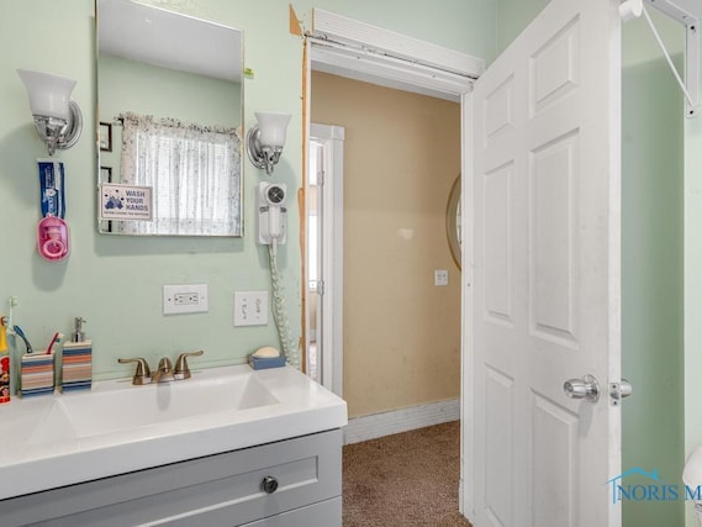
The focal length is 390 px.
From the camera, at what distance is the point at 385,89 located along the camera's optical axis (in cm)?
271

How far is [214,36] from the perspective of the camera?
4.29ft

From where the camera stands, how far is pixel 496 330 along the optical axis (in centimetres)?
157

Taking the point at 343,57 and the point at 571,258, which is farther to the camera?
the point at 343,57

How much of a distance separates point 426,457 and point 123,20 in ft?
8.52

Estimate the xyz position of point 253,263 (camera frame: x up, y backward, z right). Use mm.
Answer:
(0, -1380, -344)

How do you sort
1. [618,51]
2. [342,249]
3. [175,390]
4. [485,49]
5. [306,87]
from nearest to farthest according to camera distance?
1. [618,51]
2. [175,390]
3. [306,87]
4. [485,49]
5. [342,249]

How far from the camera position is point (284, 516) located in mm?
936

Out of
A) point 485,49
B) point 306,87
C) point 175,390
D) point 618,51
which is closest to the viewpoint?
point 618,51

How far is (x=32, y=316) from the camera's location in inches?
43.1

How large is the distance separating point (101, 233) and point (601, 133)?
142cm

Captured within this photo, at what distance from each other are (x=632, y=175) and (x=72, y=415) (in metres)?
1.82

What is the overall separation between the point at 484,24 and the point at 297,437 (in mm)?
1948

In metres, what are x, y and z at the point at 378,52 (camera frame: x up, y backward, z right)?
(0.85, -1.59, 0.11)

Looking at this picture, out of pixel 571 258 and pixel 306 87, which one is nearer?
pixel 571 258

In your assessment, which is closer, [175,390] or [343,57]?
[175,390]

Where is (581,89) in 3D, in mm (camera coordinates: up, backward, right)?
(477, -1083, 632)

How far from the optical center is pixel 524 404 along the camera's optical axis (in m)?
1.38

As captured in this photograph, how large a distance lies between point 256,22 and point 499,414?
1723 mm

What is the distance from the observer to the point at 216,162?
133 cm

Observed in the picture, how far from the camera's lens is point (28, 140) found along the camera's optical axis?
3.56 ft

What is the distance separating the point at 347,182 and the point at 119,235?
1625mm

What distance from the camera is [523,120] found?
4.53 feet
